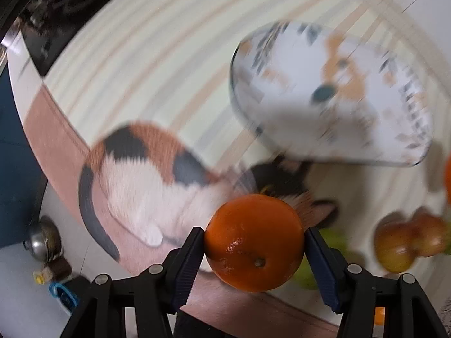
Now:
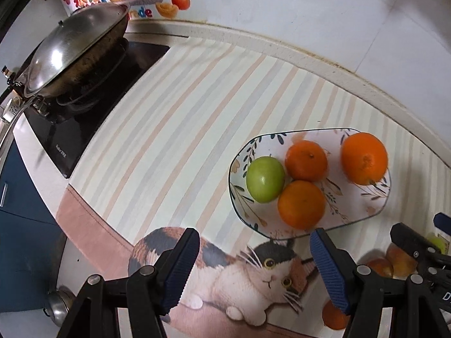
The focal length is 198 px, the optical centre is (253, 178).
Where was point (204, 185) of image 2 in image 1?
[197, 70]
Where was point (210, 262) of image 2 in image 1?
[182, 176]
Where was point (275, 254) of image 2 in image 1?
[279, 182]
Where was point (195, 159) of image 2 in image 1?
[192, 41]
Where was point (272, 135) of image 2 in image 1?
[301, 29]
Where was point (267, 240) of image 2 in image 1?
[272, 157]
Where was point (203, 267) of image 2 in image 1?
[171, 183]
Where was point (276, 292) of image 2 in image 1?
hidden
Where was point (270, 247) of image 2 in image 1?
[272, 172]
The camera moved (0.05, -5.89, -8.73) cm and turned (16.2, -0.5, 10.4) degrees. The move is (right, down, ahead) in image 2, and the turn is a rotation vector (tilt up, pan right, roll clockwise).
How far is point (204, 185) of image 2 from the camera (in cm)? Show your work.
Match in image 1: (197, 70)
Lens distortion: too large to triangulate
Depth ≈ 29.8 cm
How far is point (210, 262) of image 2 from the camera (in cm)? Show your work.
Match in image 1: (182, 176)
Lens distortion: too large to triangulate
Depth ≈ 26.3 cm
